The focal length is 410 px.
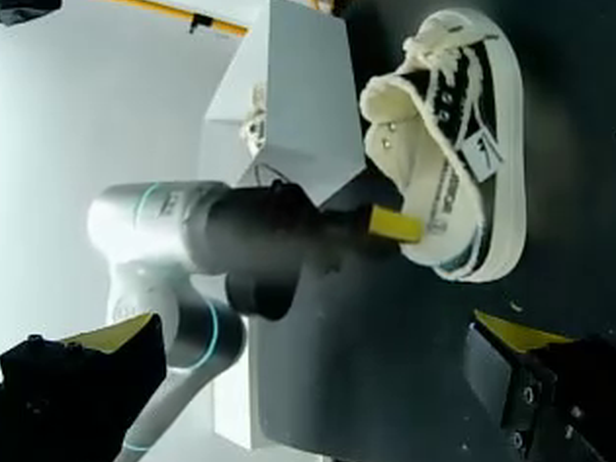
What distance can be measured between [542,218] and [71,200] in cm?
169.3

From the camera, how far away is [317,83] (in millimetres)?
539

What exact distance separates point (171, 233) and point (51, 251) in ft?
4.492

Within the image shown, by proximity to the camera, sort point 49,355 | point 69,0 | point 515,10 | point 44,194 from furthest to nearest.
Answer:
point 69,0 → point 44,194 → point 515,10 → point 49,355

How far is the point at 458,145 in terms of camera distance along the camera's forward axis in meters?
0.279

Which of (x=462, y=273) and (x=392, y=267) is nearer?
(x=462, y=273)

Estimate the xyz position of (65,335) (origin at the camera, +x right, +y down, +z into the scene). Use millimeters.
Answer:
(-930, 432, 1368)

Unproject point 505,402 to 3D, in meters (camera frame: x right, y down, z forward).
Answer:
(0.045, 0.041, 0.082)

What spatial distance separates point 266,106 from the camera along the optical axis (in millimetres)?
477

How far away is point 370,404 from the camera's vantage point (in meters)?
0.449

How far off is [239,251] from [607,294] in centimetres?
28.7

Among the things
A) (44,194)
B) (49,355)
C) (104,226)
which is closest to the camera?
(49,355)

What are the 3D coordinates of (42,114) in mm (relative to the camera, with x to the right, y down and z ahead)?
(-1195, -478, 1513)

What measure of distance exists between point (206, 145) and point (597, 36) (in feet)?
2.468

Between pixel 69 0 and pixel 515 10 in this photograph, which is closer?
pixel 515 10

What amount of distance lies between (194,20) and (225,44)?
63.9 centimetres

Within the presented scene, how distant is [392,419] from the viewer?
0.411m

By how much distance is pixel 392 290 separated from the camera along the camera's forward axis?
445 millimetres

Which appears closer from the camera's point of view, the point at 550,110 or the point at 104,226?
the point at 550,110

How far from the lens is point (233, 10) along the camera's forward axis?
7.159 ft

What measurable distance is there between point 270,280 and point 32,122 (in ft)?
5.654

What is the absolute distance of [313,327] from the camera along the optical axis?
0.596 metres

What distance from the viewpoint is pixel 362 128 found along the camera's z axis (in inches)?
21.69
